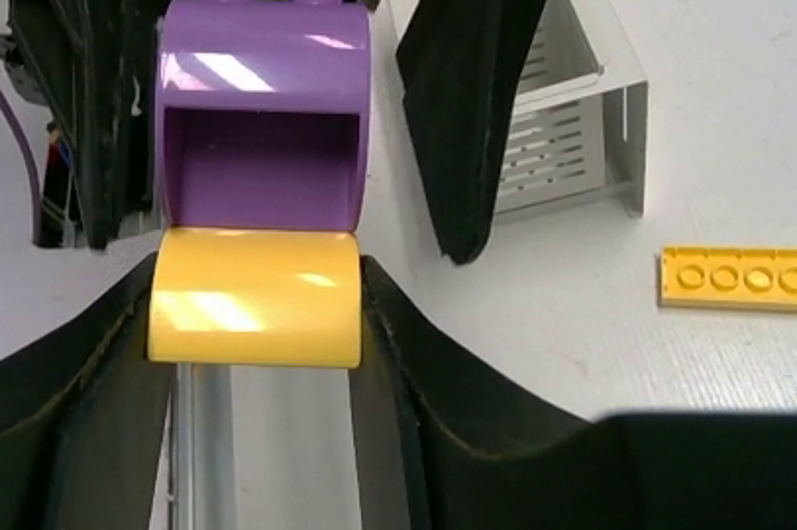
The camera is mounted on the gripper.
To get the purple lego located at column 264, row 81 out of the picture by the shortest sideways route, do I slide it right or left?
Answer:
left
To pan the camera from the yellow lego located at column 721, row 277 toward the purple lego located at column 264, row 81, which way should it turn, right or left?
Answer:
left
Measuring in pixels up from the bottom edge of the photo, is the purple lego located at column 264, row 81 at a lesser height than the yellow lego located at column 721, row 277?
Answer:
no
